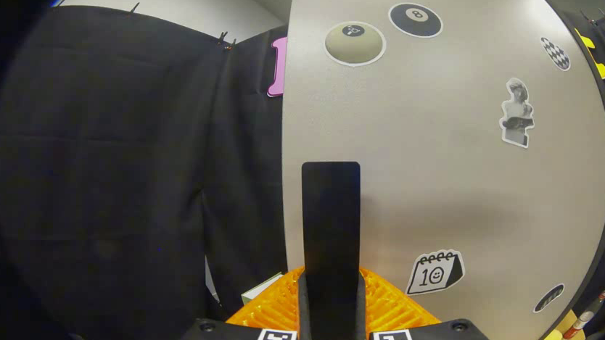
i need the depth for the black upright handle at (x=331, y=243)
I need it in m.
0.133 m or so.

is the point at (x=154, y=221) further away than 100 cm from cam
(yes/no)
No.

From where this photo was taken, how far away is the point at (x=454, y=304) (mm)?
Estimated at 149 mm.

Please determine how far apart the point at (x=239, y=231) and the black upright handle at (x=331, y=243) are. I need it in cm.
The distance is about 53.8 cm.

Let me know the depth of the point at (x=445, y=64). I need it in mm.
The depth is 157 mm.

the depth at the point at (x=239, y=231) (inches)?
24.3 in or so.

